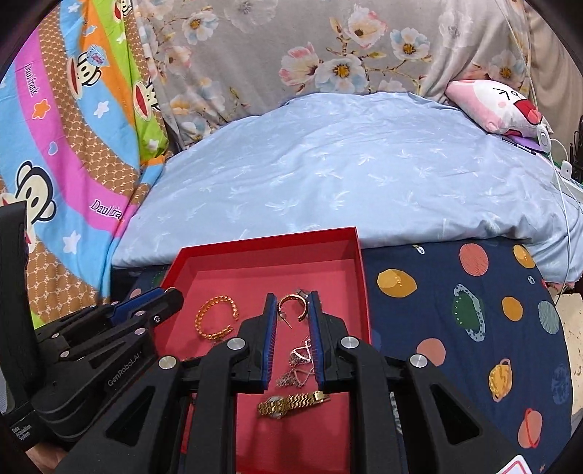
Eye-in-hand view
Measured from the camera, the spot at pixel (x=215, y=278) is 30.5 centimetres away.
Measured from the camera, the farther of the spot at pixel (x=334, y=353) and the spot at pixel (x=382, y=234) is the spot at pixel (x=382, y=234).
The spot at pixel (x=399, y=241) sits 25.5 centimetres from the camera.
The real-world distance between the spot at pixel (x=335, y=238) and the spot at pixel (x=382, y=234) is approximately 6.0 centimetres.
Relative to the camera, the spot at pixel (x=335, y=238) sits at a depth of 25.7 centimetres.
